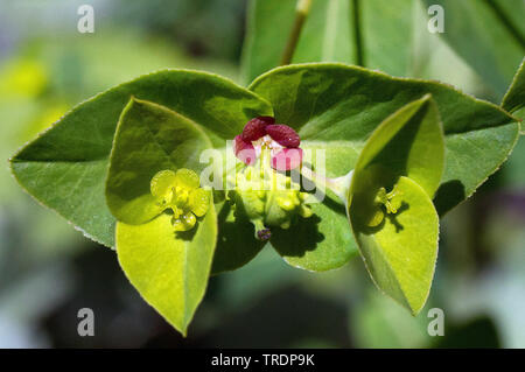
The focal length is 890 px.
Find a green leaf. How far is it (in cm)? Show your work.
Position in the image: (369, 103)
Opposite edges: (252, 84), (509, 152)
Span in pixels = √((509 - 252)² + (152 - 84)²) = 266 px
Physical span ≈ 1.5 cm
Distance = focal length × physical span / span in pixels = 890 × 1.5 / 266 = 5.0 cm
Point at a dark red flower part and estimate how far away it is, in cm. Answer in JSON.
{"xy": [270, 141], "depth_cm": 5.2}
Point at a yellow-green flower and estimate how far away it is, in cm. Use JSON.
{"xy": [181, 196], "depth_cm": 5.0}
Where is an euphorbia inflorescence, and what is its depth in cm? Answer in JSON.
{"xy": [268, 201], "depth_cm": 4.9}
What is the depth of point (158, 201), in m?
0.051
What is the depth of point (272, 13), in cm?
6.8
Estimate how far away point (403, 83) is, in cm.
5.0
